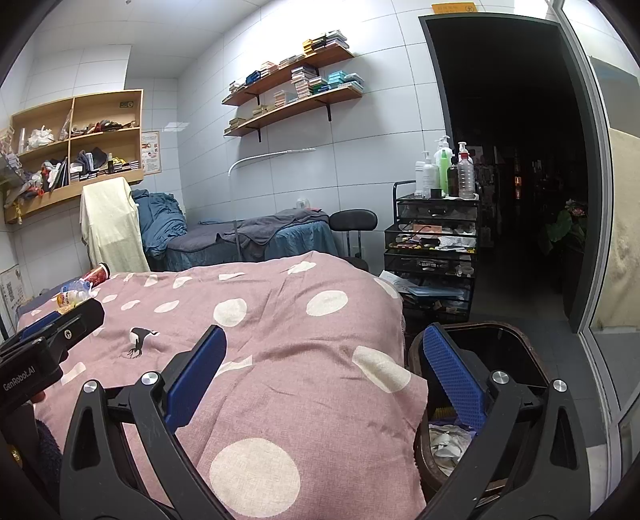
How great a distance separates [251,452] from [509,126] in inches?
126.18

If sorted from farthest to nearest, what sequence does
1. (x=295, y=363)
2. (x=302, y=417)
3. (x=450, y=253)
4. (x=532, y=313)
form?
(x=532, y=313)
(x=450, y=253)
(x=295, y=363)
(x=302, y=417)

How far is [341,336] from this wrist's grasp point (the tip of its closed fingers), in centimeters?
18.2

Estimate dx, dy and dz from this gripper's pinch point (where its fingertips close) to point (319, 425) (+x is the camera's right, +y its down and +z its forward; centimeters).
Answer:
(-0.6, 10.5, 4.5)

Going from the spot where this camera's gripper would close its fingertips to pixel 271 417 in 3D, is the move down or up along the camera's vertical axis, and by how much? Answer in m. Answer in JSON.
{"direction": "down", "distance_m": 0.103}

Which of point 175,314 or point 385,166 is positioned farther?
point 385,166

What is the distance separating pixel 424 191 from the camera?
910 millimetres

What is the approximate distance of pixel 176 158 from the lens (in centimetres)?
269.6

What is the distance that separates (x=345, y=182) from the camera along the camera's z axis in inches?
61.81

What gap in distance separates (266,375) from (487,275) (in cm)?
247.1

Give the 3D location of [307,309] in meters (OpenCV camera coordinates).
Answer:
(-0.029, 0.086, 0.402)

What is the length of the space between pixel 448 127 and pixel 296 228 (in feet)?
3.372

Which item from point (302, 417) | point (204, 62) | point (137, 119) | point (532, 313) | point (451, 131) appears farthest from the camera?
point (204, 62)

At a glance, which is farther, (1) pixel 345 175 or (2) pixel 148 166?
(2) pixel 148 166

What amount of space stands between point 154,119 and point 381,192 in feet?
10.212

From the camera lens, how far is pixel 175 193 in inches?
108.69

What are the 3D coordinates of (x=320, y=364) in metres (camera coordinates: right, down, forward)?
(-0.005, 0.116, 0.253)

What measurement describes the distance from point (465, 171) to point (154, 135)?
3.442 meters

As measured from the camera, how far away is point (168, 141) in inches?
100.28

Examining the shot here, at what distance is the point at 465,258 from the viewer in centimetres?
72.2

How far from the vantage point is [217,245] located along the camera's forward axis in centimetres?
128.2

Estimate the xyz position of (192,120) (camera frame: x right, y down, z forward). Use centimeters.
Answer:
(-161.6, -168.3, 234.1)

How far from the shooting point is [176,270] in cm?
171.0

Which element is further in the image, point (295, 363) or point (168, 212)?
point (168, 212)

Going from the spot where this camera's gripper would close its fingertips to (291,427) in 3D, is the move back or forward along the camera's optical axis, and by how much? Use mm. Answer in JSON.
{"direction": "forward", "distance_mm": 41}

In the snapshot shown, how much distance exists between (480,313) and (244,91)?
98.93 inches

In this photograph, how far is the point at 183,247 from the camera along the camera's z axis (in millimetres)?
1570
